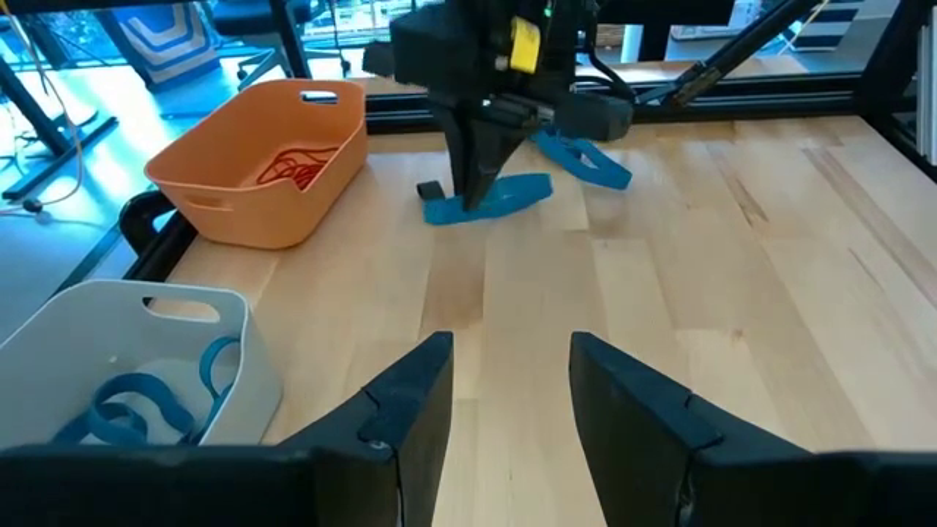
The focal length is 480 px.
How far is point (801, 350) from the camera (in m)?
0.317
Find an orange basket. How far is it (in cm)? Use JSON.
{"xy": [255, 210], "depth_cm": 39.2}
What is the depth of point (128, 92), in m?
2.967
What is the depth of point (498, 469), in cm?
27.7
